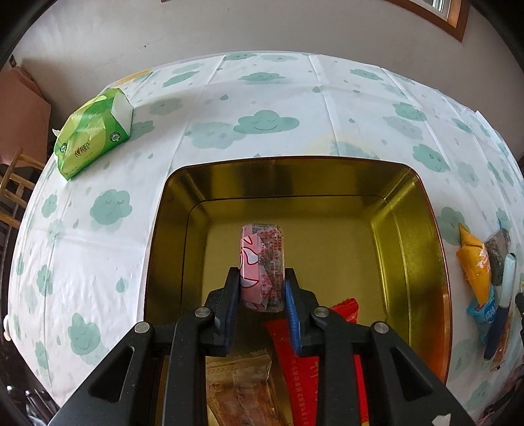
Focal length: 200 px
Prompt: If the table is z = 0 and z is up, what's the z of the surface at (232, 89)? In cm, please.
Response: The surface at (232, 89) is 0.0 centimetres above the table.

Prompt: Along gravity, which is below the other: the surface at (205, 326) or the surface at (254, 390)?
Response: The one that's lower is the surface at (254, 390).

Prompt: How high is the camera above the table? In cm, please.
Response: The lens's height over the table is 14.3 centimetres.

